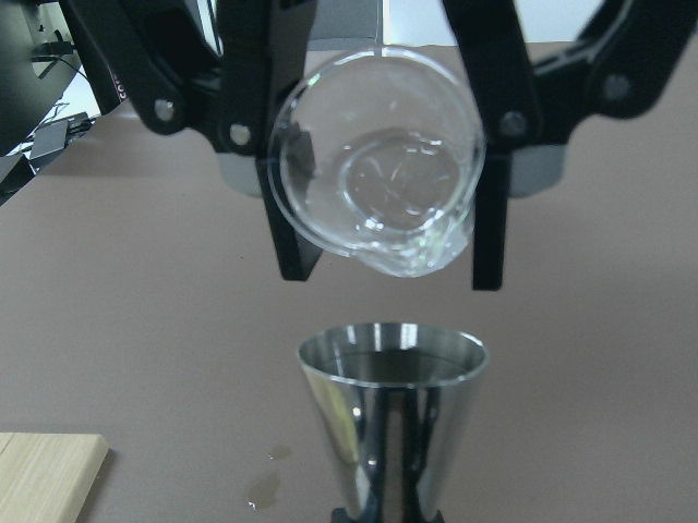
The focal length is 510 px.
Q1. What is the depth separation between pixel (385, 327) and pixel (206, 326), the farther of the two? Give it in mm.
A1. Around 304 mm.

Q2. What's the depth to pixel (324, 202)? Give it in mm.
A2. Around 124 mm.

Q3. Kindly provide the distance between pixel (385, 327) and pixel (324, 202). Give it in mm.
A3. Around 44 mm.

Q4. What distance separates pixel (645, 153) from the camera? Give it in mm.
A4. Around 669 mm.

Q5. nearer the camera? pixel (212, 228) or pixel (298, 432)
A5. Pixel (298, 432).

Q6. Could you tell me how far apart pixel (212, 228) and pixel (399, 87) really are? Give it in mm.
A6. Around 492 mm.

Q7. Could you tell me how far apart pixel (298, 432) and pixel (206, 326) really are? Give it in mm.
A7. Around 144 mm.

